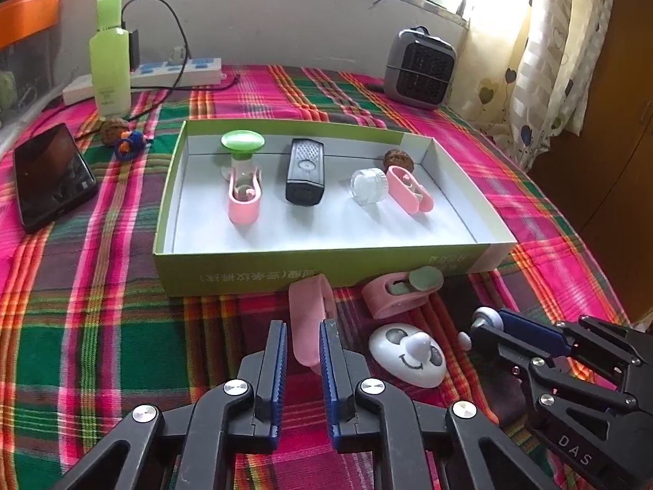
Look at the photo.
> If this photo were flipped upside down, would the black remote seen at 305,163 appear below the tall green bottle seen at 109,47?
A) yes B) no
B
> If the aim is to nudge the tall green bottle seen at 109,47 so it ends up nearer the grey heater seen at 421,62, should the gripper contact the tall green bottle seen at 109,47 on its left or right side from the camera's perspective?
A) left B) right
A
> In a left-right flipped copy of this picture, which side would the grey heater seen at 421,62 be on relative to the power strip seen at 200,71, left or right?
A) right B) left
B
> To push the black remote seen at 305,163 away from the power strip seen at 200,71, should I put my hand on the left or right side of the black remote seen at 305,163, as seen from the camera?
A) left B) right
A
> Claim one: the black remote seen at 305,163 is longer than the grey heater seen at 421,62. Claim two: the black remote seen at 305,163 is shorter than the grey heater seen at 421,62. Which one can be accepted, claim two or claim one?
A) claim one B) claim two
B
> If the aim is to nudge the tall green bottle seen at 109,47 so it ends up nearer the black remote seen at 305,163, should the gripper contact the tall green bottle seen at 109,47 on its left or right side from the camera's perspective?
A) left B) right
A
